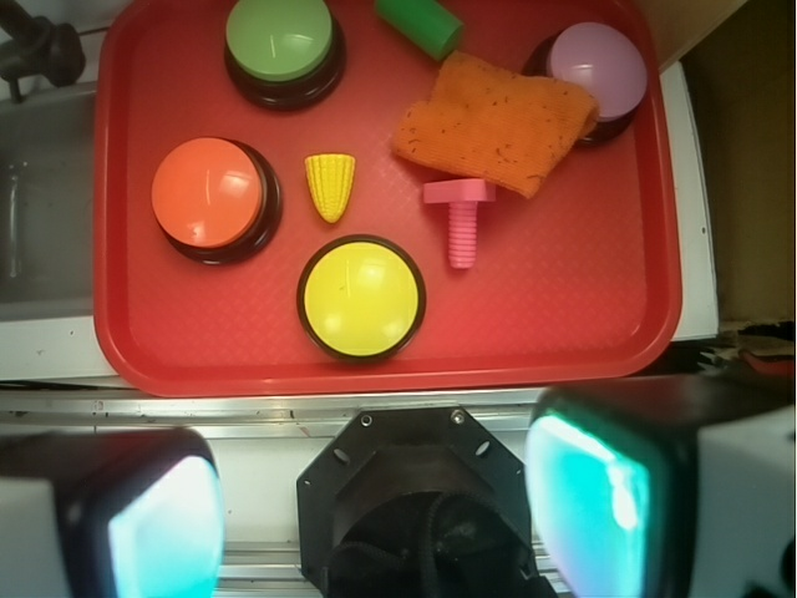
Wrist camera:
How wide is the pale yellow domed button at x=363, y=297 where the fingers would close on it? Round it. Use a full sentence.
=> A gripper closing on the pale yellow domed button at x=363, y=297 needs an opening of about 8 cm.
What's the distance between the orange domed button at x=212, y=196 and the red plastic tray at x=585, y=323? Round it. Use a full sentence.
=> The 3D distance between the orange domed button at x=212, y=196 and the red plastic tray at x=585, y=323 comes to 27 cm.
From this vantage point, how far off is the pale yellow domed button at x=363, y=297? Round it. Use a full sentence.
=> In this image, the depth of the pale yellow domed button at x=363, y=297 is roughly 25 cm.
